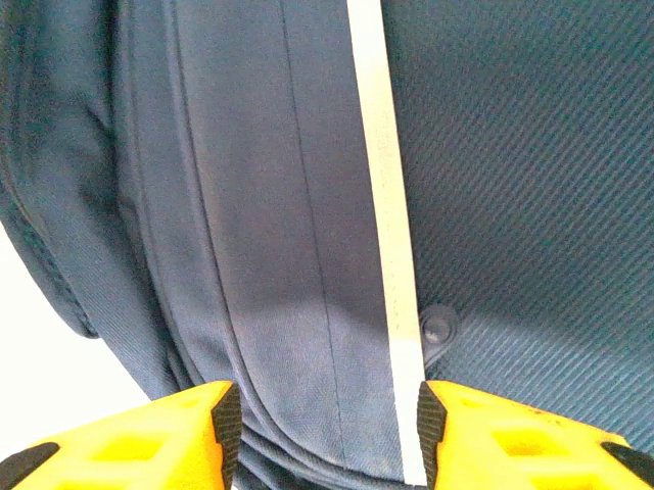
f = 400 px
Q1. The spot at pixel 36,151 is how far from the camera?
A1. 5.9 in

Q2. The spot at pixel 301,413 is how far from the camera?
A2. 5.4 in

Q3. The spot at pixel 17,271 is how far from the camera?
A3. 8.4 in

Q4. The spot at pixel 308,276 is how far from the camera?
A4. 5.0 in

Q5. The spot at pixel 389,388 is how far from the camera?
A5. 4.7 in

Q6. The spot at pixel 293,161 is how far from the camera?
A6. 4.8 in

